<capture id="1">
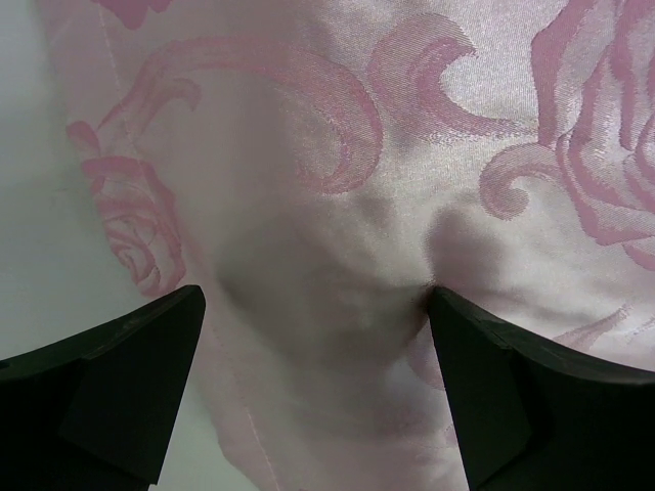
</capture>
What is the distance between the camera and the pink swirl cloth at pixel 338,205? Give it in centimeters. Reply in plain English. The pink swirl cloth at pixel 338,205 sits 14 cm from the camera.
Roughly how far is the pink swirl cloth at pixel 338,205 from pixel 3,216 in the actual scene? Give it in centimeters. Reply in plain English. Going straight from the pink swirl cloth at pixel 338,205 to pixel 3,216 covers 16 cm.
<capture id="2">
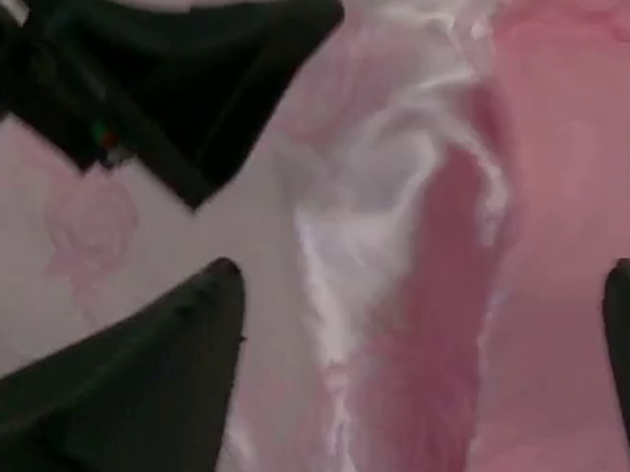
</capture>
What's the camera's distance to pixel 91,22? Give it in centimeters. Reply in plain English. In this image, the depth of pixel 91,22 is roughly 17 cm.
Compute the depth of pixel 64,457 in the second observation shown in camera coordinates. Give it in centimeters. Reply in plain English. The picture puts pixel 64,457 in the second observation shown at a depth of 8 cm.
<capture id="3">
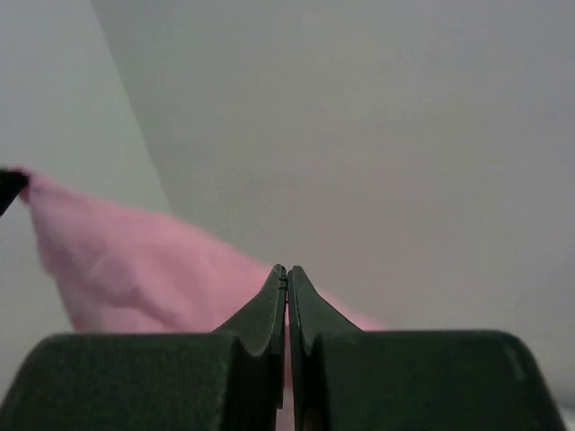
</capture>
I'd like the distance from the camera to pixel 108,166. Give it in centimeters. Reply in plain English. Measured from the camera, pixel 108,166 is 95 cm away.
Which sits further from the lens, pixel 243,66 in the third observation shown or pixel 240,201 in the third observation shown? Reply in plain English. Ranking pixel 240,201 in the third observation shown and pixel 243,66 in the third observation shown by depth, the farther comes out as pixel 240,201 in the third observation shown.
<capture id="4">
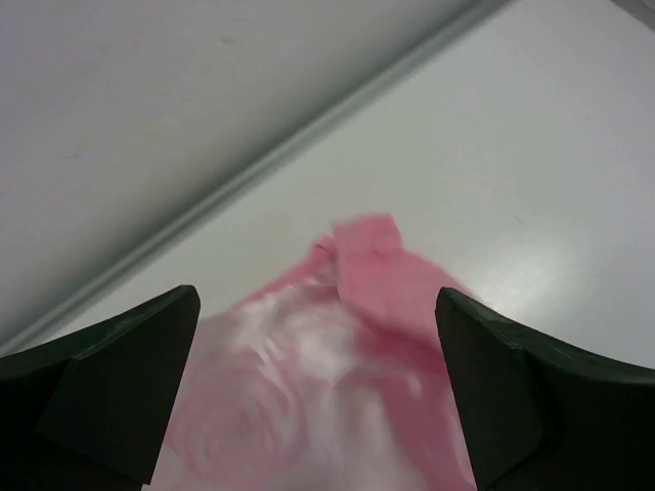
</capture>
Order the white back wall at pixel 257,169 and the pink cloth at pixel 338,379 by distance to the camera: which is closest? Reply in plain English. Of the white back wall at pixel 257,169 and the pink cloth at pixel 338,379, the one in front from the camera's view is the pink cloth.
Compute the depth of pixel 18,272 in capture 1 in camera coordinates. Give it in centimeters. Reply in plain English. Pixel 18,272 in capture 1 sits 19 cm from the camera.
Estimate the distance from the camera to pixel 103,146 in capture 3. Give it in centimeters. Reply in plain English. Along the camera's viewing axis, pixel 103,146 in capture 3 is 94 cm out.
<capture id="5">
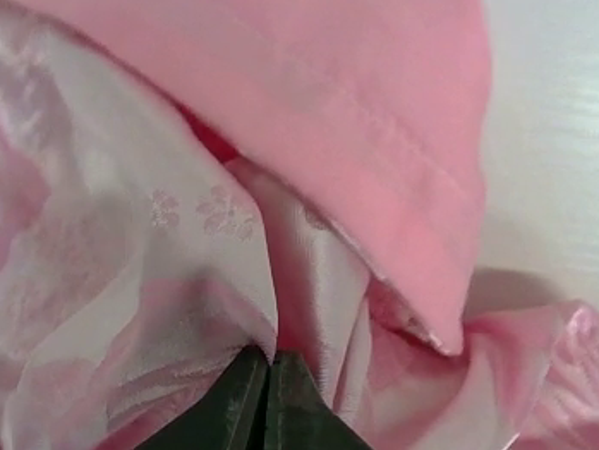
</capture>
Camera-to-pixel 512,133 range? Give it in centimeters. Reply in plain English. The range from the camera to pixel 512,133 is 25 cm.
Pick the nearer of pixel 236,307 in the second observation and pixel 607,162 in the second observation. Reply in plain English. When pixel 236,307 in the second observation and pixel 607,162 in the second observation are compared by distance to the camera, the closer is pixel 236,307 in the second observation.
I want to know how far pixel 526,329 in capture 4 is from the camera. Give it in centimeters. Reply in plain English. The distance between the lens and pixel 526,329 in capture 4 is 10 cm.
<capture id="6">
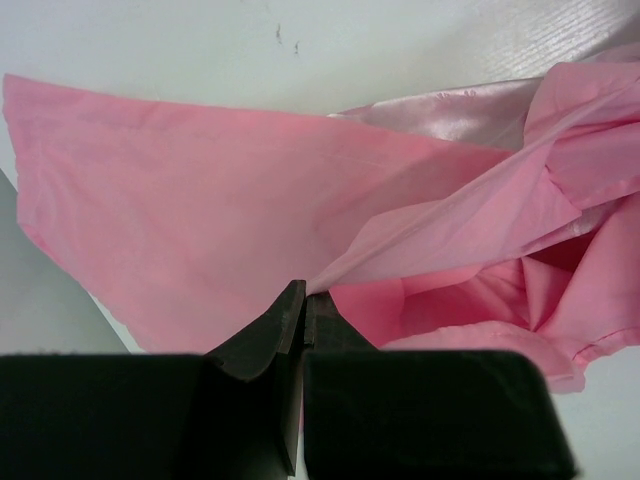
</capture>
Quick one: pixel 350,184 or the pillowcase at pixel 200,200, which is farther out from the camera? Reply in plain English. Between the pillowcase at pixel 200,200 and pixel 350,184, the greater distance from the camera belongs to the pillowcase at pixel 200,200.
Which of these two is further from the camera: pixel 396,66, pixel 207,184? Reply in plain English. Out of pixel 396,66 and pixel 207,184, the one further from the camera is pixel 207,184.
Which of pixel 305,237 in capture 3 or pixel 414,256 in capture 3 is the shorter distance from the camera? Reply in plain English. In the comparison between pixel 305,237 in capture 3 and pixel 414,256 in capture 3, the closer to the camera is pixel 414,256 in capture 3.
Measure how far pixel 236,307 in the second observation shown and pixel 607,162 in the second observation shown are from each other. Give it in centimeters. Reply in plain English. The real-world distance between pixel 236,307 in the second observation shown and pixel 607,162 in the second observation shown is approximately 36 cm.
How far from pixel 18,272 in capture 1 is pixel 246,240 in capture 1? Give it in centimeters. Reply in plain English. The actual distance between pixel 246,240 in capture 1 and pixel 18,272 in capture 1 is close to 13 cm.
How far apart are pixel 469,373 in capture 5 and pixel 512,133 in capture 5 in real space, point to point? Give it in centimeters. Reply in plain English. The segment joining pixel 469,373 in capture 5 and pixel 512,133 in capture 5 has a length of 9 cm.
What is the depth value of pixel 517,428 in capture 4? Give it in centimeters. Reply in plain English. The camera is separated from pixel 517,428 in capture 4 by 8 cm.
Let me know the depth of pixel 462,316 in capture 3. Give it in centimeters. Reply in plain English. Along the camera's viewing axis, pixel 462,316 in capture 3 is 78 cm out.
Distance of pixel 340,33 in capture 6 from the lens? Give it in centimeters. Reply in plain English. The camera sees pixel 340,33 in capture 6 at a depth of 27 cm.
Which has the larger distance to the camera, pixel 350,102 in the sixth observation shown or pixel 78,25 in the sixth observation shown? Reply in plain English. Of pixel 350,102 in the sixth observation shown and pixel 78,25 in the sixth observation shown, the camera is farther from pixel 78,25 in the sixth observation shown.
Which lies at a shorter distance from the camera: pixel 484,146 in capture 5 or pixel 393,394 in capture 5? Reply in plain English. Measured from the camera, the closer of pixel 484,146 in capture 5 and pixel 393,394 in capture 5 is pixel 393,394 in capture 5.
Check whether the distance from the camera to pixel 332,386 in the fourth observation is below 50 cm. Yes
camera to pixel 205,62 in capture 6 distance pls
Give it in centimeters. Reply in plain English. Pixel 205,62 in capture 6 has a depth from the camera of 31 cm.
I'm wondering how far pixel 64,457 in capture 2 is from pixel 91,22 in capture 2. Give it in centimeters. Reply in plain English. Pixel 64,457 in capture 2 lies at a distance from pixel 91,22 in capture 2 of about 12 cm.
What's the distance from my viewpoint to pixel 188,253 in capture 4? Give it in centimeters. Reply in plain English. Seen from the camera, pixel 188,253 in capture 4 lies at a depth of 48 cm.
